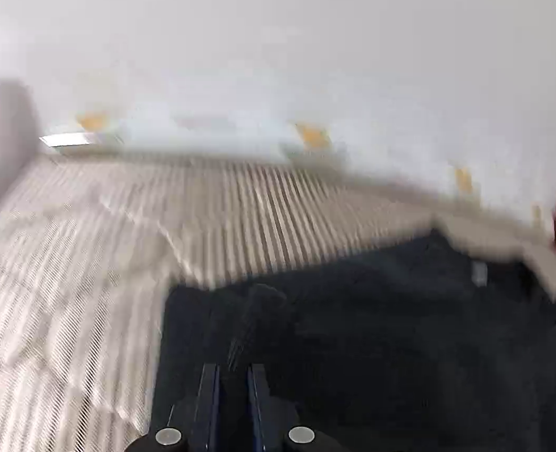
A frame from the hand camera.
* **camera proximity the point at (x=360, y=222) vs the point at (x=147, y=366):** the point at (x=147, y=366)
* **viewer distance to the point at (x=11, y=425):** 9.7 centimeters
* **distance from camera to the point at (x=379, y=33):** 32.5 centimeters
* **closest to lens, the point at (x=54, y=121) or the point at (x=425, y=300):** the point at (x=425, y=300)
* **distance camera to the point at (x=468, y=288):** 24.6 centimeters
